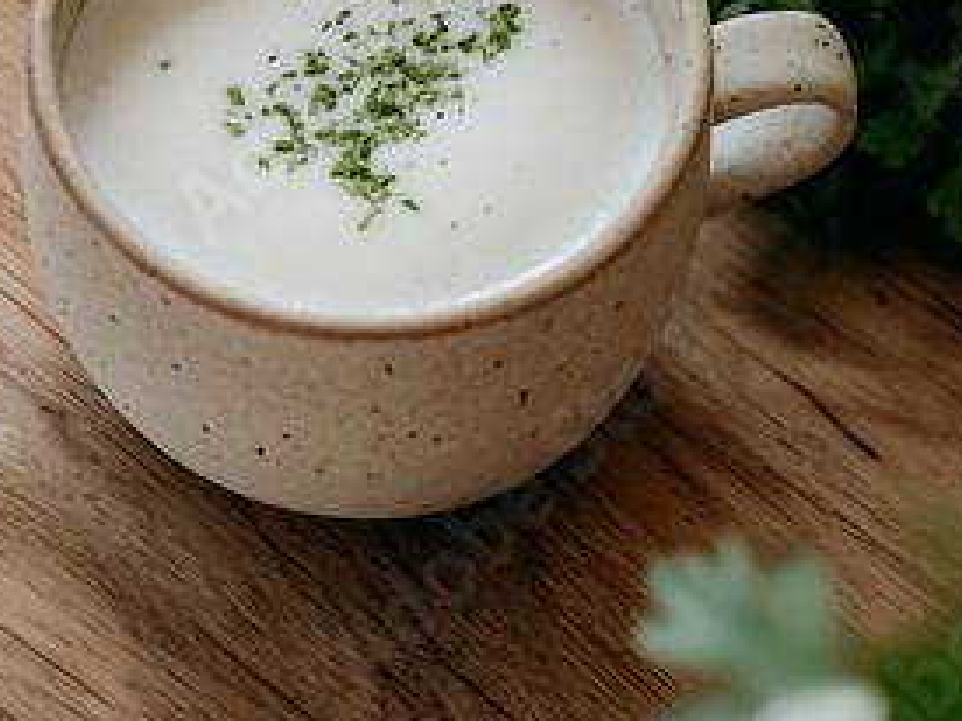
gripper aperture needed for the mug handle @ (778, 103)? 1.1 in
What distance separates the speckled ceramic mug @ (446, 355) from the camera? 15.5 in
